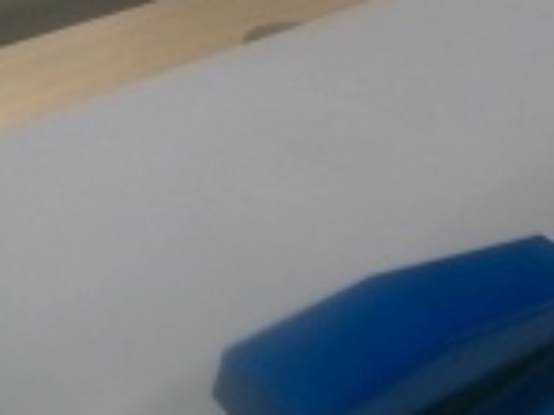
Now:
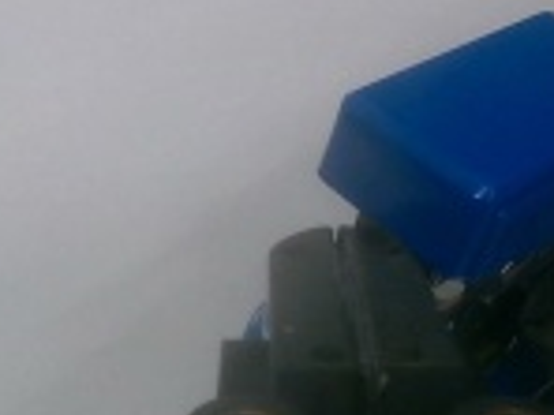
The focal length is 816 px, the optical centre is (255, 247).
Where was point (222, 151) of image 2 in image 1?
[183, 325]
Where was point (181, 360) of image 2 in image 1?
out of view
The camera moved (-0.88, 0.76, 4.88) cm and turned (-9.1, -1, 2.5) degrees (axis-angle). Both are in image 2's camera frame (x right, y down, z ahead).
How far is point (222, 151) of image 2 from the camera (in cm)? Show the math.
Same point in image 1: (183, 325)
Lens distortion: small
Without the rotation = (183, 325) rotated by (9.1, 1, -2.5) degrees = (198, 198)
Disparity in y = 198 − 151 = 47 px
Pixels from centre = 198 − 247 = -49 px
Depth = (focal length × move down − pixels from centre × move ahead) / disparity = (816 × 0.76 − (-49) × 4.88) / 47 = (620.16 − (-239.12)) / 47 = 859.28 / 47 = 18.3 cm
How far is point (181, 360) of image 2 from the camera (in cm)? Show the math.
Same point in image 1: out of view, so can't triangulate
Depth ≈ 14.9 cm
